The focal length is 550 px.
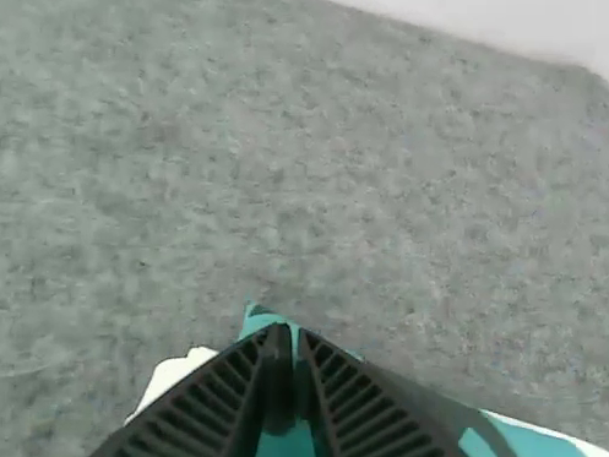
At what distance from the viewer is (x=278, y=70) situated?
11.70 inches

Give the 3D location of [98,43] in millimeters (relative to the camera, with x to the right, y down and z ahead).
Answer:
(-93, -83, 260)

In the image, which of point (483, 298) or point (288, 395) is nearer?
point (288, 395)

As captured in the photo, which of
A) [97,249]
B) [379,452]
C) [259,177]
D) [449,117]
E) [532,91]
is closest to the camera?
[379,452]

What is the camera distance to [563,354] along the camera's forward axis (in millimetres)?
256

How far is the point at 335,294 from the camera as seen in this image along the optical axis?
229 mm

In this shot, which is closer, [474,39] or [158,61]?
[158,61]

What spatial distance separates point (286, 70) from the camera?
29.9 centimetres

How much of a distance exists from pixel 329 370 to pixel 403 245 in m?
0.151

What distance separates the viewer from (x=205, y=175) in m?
0.239

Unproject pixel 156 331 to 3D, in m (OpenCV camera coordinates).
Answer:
(-0.051, 0.036, 0.192)

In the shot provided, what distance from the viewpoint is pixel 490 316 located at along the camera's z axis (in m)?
0.253

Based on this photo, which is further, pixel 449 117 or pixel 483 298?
pixel 449 117

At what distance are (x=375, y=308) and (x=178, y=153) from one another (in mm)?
107

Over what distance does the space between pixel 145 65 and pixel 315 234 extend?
0.112 metres

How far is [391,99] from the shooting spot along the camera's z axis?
0.321 m

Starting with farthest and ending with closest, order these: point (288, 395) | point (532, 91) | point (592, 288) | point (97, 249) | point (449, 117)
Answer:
1. point (532, 91)
2. point (449, 117)
3. point (592, 288)
4. point (97, 249)
5. point (288, 395)

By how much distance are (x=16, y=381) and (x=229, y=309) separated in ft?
0.235

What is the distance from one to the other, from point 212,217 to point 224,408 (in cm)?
13.5

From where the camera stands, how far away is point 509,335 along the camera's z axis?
25.1cm

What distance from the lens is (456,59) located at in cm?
37.3

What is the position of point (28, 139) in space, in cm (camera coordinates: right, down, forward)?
(-10.4, -3.4, 21.8)

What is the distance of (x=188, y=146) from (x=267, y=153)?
0.037 meters
